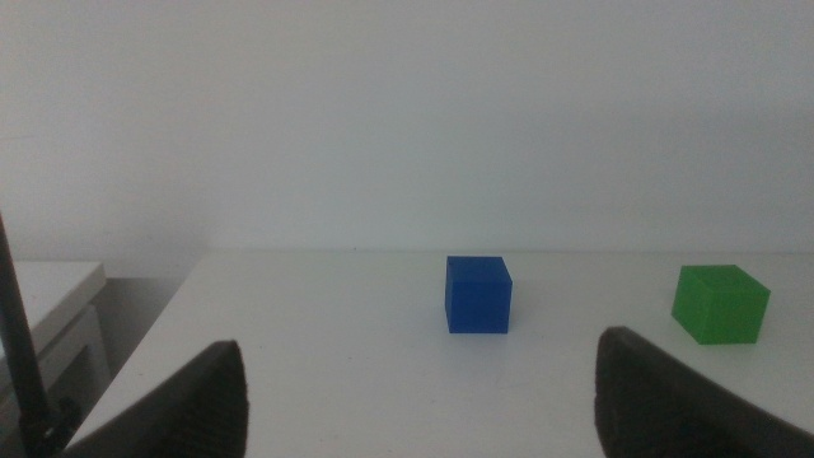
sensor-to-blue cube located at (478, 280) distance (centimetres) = 48.2
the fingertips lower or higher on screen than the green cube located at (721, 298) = lower
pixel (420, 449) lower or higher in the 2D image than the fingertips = lower
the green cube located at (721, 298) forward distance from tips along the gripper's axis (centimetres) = 30.9
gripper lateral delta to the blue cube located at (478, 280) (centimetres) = right 5.7
